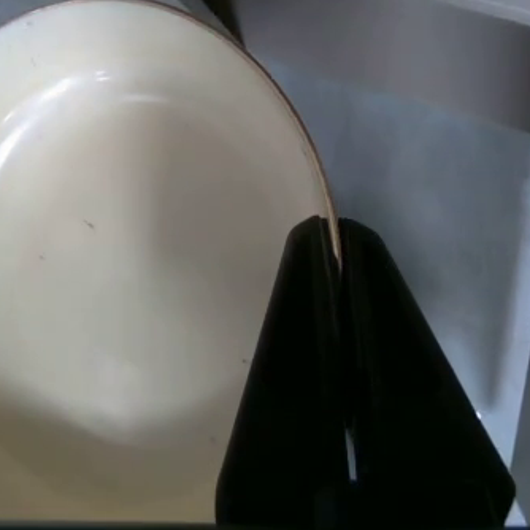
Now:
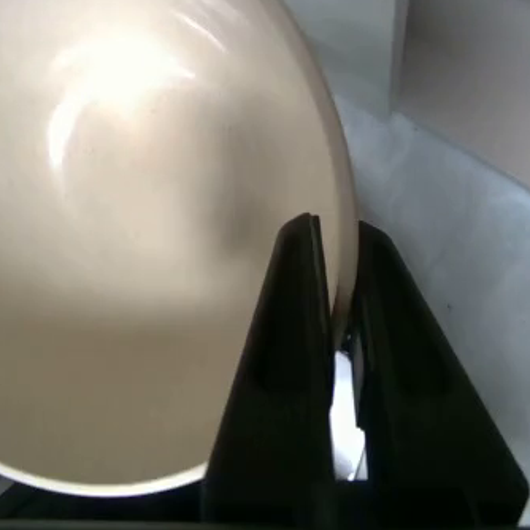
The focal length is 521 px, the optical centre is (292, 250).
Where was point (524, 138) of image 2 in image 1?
[358, 49]
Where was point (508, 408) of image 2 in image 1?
[422, 271]
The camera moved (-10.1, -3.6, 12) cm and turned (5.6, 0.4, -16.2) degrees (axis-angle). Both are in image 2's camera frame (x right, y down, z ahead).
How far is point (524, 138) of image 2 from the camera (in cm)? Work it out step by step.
Same point in image 1: (358, 49)
Lens distortion: small
With the camera's turn undone = (358, 49) rotated by (-5.6, -0.4, 16.2) degrees = (397, 130)
Parallax in x = 397 − 524 = -127 px
Pixels from centre = 397 − 292 = 105 px
Depth = (focal length × move right − pixels from centre × move ahead) ÷ parallax = (521 × (-10.1) − 105 × 12) ÷ (-127) = (-5262.1 − 1260) ÷ (-127) = -6522.1 ÷ (-127) = 51.4 cm
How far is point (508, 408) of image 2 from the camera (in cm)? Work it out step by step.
Same point in image 1: (422, 271)
Lens distortion: small
With the camera's turn undone = (422, 271) rotated by (-5.6, -0.4, 16.2) degrees = (401, 357)
Parallax in x = 401 − 508 = -107 px
Pixels from centre = 401 − 292 = 109 px
Depth = (focal length × move right − pixels from centre × move ahead) ÷ parallax = (521 × (-10.1) − 109 × 12) ÷ (-107) = (-5262.1 − 1308) ÷ (-107) = -6570.1 ÷ (-107) = 61.4 cm
